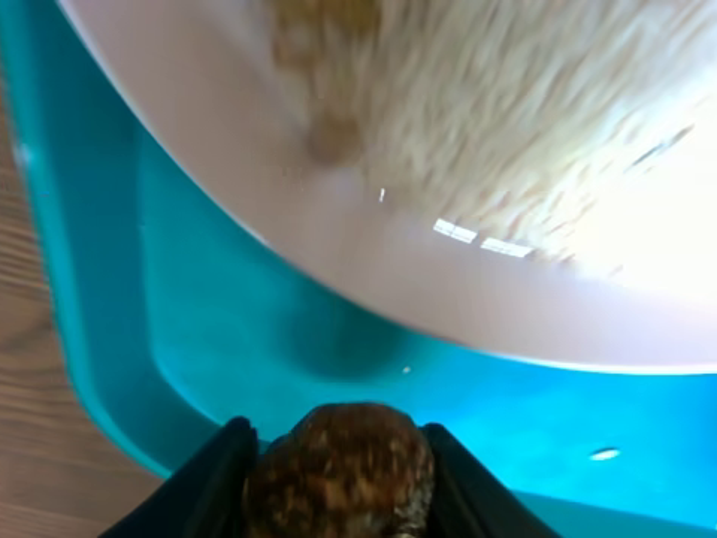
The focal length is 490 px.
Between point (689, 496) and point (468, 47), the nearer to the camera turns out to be point (468, 47).
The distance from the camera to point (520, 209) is 0.096 metres.
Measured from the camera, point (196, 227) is 0.112 metres away.
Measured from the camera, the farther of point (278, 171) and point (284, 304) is point (284, 304).
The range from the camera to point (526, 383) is 0.133 metres.
